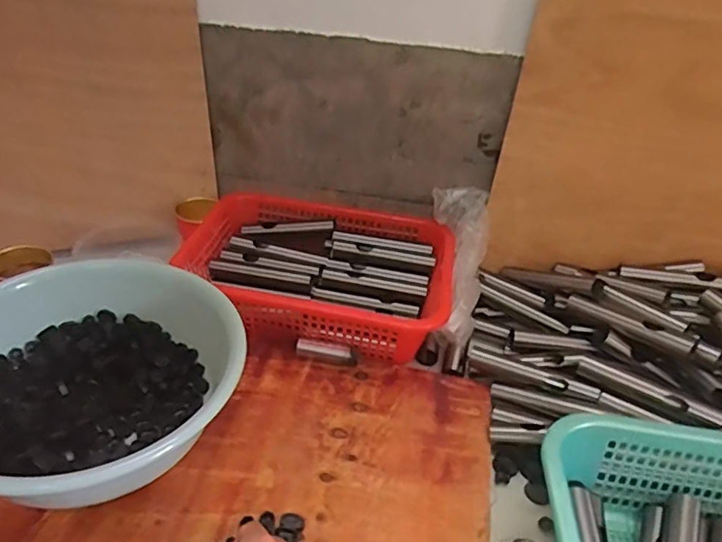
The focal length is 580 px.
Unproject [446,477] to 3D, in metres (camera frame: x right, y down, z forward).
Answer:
(0.082, 0.200, 0.573)

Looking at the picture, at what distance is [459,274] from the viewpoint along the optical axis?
0.731 metres

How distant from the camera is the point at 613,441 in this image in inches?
21.46

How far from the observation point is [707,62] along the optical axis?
0.669m

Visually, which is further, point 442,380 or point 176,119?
point 176,119

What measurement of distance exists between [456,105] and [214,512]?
0.545 metres

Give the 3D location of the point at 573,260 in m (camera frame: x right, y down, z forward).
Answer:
(0.284, -0.014, 0.806)

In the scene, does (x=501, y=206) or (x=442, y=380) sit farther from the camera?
(x=501, y=206)

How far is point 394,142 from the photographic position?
0.783m

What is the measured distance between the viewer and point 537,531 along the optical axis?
0.557 metres

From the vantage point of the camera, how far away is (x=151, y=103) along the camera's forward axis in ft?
2.733

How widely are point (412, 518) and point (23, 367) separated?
0.435 m

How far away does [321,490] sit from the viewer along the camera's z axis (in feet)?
1.806

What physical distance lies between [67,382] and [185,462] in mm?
164

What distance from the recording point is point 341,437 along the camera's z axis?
604mm

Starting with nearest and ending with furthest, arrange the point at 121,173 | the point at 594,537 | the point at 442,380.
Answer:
1. the point at 594,537
2. the point at 442,380
3. the point at 121,173

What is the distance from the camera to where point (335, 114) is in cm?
77.8

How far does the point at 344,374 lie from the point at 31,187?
514 millimetres

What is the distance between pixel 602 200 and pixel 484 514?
1.398ft

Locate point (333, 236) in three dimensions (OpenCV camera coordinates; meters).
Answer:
(-0.039, -0.048, 0.809)

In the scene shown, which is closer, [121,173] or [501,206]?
[501,206]

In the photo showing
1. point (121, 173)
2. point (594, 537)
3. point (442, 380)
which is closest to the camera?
point (594, 537)

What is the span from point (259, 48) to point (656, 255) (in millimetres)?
581
